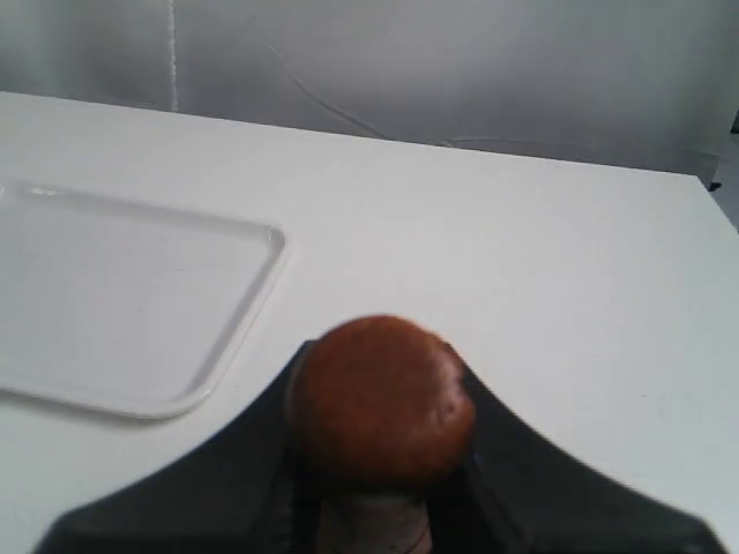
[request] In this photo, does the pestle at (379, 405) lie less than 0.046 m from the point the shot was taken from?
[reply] no
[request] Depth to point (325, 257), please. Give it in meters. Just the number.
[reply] 0.434
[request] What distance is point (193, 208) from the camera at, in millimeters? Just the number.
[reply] 466
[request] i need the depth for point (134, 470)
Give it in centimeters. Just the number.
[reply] 27.9
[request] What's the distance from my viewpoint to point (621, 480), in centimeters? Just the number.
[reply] 29.7
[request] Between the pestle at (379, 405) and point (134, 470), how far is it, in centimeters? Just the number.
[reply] 25.0
